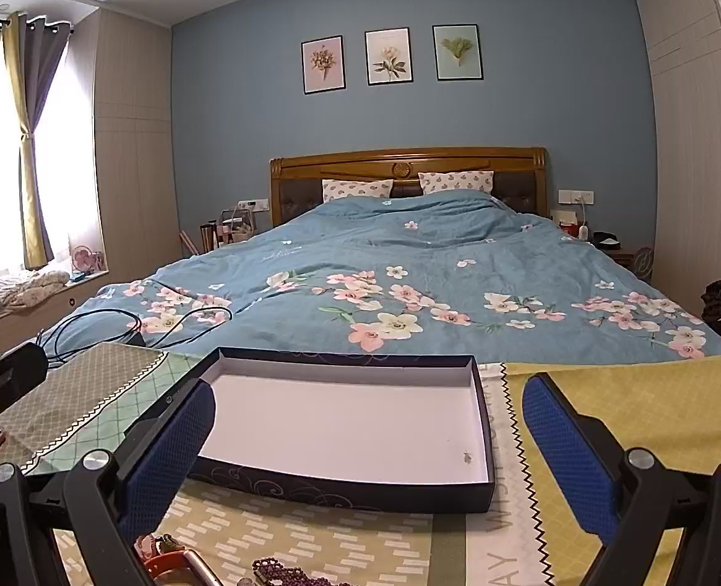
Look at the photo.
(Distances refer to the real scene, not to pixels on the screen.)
| distance the point at x=655, y=260 to the point at x=629, y=314 | 1.98 m |
| camera-to-point at x=577, y=78 distance | 1.86 m |
| 3D distance between the point at x=580, y=205 and the point at x=163, y=379 | 2.47 m |
| real distance the point at x=124, y=88 to the point at x=680, y=192 | 3.77 m |
